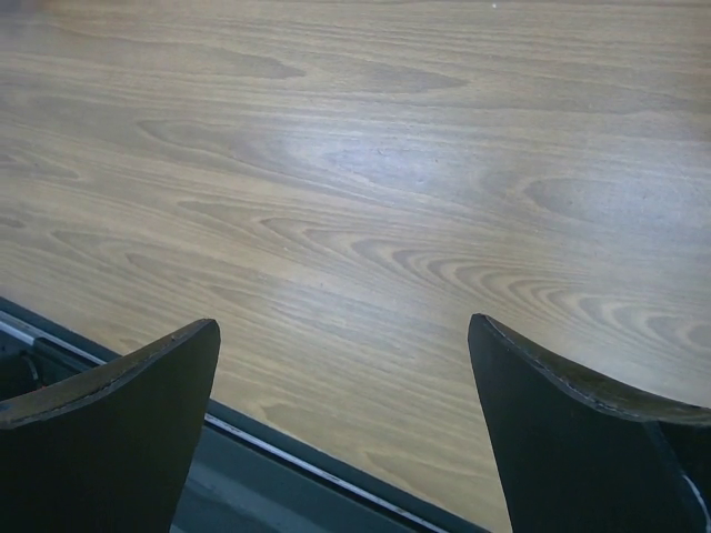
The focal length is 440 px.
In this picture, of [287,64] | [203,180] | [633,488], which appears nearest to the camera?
[633,488]

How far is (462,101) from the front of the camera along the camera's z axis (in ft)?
1.034

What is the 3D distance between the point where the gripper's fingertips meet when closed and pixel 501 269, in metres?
0.198

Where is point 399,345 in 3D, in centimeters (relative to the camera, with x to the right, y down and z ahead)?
(3.3, 6.0, 34.8)

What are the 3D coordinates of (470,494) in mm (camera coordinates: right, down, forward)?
(87, 173, 335)

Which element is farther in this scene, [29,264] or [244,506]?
[29,264]

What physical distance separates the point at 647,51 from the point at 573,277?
5.79 inches

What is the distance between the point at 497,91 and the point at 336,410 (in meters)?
0.280

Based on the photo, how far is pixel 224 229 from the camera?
406 millimetres

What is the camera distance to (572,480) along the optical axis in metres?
0.078

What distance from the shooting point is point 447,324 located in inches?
13.08

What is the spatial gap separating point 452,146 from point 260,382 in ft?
0.868

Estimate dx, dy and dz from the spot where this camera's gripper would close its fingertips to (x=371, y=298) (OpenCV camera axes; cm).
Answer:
(1.6, 0.4, 20.5)

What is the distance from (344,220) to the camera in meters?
0.358

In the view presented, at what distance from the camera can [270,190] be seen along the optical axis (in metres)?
0.384

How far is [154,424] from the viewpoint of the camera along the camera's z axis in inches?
4.01

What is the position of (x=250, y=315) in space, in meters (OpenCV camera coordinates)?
(-0.098, 0.042, 0.402)

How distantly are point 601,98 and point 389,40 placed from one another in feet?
0.514

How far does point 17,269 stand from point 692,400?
688mm

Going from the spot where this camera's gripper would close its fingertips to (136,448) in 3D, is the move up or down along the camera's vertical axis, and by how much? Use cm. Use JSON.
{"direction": "down", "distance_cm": 1.9}

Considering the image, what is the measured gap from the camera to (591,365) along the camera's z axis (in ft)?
0.971

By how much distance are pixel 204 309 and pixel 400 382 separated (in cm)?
20.2

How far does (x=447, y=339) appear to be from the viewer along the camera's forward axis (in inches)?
13.11

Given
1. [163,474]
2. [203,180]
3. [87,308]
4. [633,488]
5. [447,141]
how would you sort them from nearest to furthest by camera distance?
[633,488]
[163,474]
[447,141]
[203,180]
[87,308]

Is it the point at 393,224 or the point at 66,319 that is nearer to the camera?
the point at 393,224

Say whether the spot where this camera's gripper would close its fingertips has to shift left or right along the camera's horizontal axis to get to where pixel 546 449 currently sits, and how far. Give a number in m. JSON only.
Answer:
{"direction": "right", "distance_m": 0.044}
